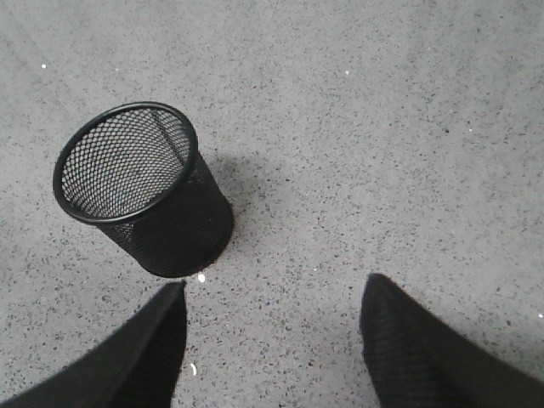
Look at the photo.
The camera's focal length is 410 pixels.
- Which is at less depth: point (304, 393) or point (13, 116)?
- Point (304, 393).
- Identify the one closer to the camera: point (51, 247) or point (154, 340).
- Point (154, 340).
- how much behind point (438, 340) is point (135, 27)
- 0.401 m.
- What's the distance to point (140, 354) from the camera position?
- 0.079 m.
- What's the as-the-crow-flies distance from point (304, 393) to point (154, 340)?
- 0.195 m.
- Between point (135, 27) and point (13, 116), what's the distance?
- 0.163 m.
